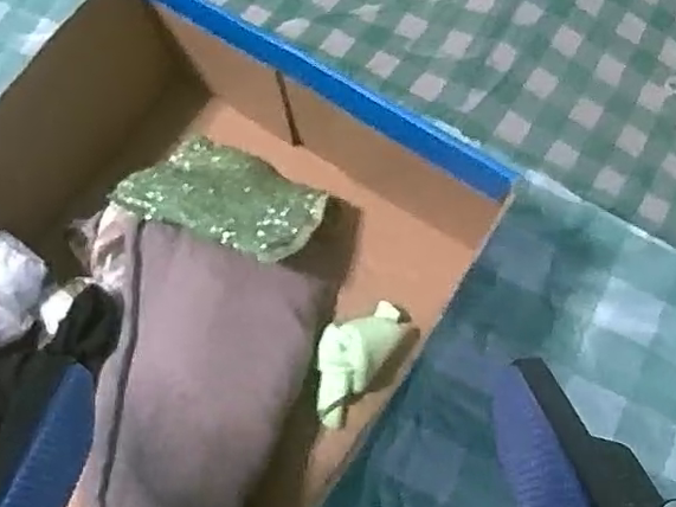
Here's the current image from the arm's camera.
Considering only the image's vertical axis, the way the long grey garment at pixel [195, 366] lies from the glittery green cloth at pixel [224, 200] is down.
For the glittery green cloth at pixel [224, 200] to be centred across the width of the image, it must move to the right.
